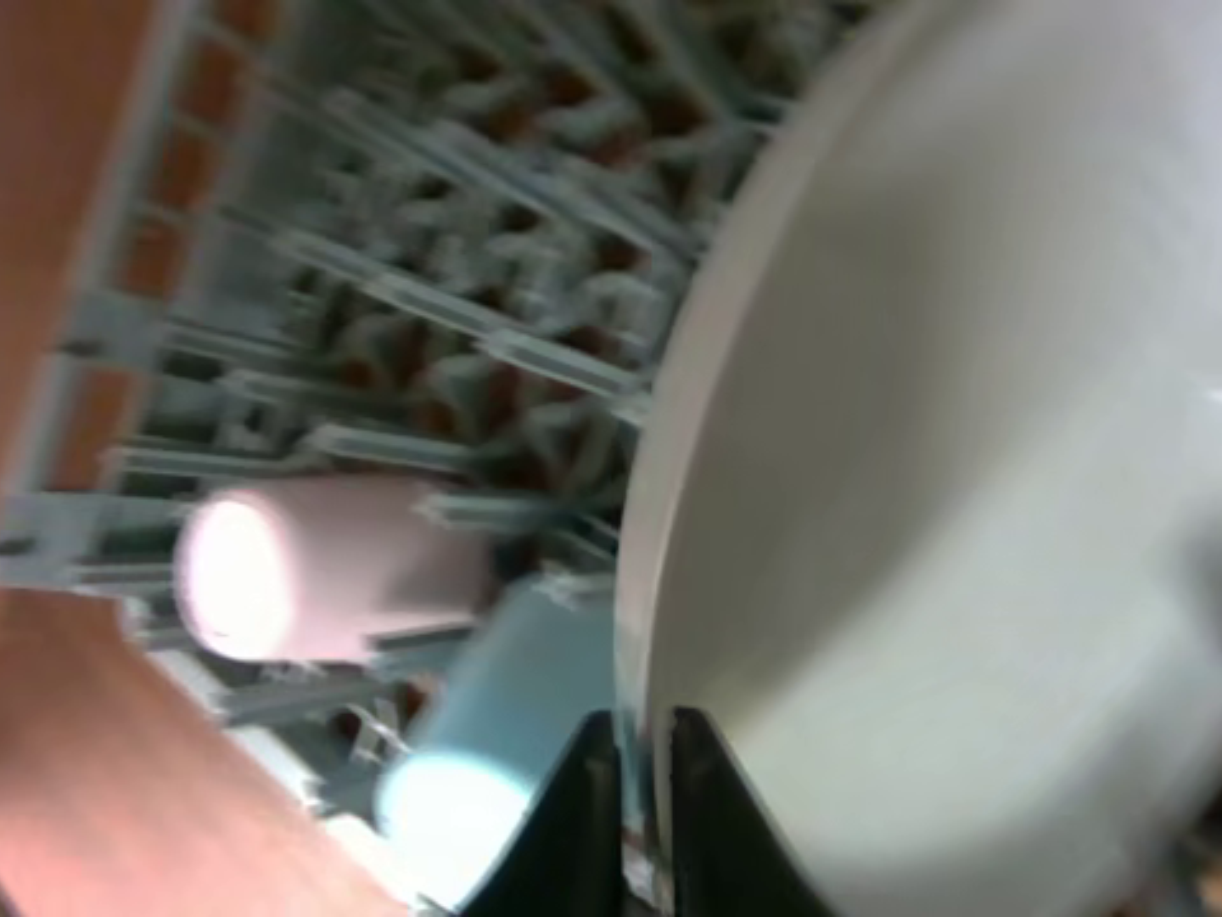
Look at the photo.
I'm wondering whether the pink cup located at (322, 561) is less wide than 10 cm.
yes
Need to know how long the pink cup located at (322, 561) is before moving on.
10.4 cm
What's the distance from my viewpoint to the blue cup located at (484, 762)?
20.4 cm
